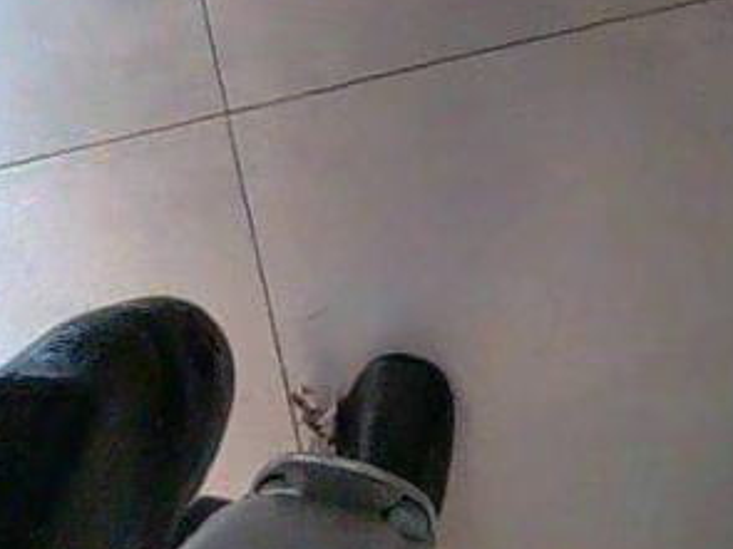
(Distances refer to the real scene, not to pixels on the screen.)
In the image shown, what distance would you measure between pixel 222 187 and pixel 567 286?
0.746ft

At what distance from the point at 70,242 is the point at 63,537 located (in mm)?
609

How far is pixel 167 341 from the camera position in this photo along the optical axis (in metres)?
0.094

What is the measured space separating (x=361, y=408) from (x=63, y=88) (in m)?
0.280

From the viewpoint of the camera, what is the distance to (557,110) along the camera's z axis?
0.625 meters

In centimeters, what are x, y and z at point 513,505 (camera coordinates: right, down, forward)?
(9.3, 14.4, 62.9)

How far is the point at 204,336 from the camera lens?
10.3 cm

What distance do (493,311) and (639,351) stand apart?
9.5 cm

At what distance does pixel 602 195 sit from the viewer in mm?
624

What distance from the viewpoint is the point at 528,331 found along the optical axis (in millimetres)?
628

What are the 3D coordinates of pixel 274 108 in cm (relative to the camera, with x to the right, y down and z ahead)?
(-5.8, -10.6, 63.8)

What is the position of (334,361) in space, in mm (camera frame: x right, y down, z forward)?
(-19, 54, 638)

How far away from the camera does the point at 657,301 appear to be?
2.041 feet

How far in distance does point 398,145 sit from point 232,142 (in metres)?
0.106

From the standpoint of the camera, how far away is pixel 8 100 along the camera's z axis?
0.655 m

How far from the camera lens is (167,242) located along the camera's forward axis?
646 mm

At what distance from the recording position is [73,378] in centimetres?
7.7

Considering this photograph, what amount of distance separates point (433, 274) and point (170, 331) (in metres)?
0.540
